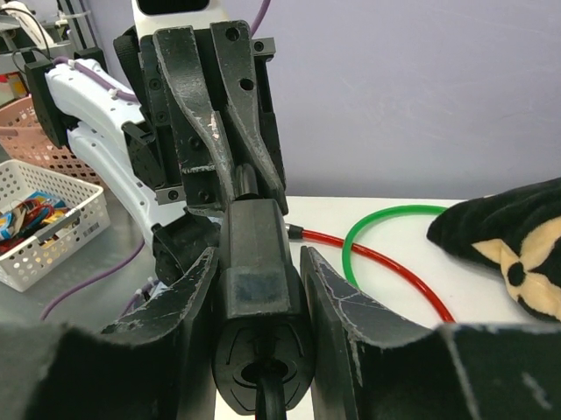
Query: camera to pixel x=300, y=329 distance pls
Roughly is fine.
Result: ~9 centimetres
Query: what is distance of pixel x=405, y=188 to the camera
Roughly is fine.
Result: ~74 centimetres
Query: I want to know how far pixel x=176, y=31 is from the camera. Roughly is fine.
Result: ~20 centimetres
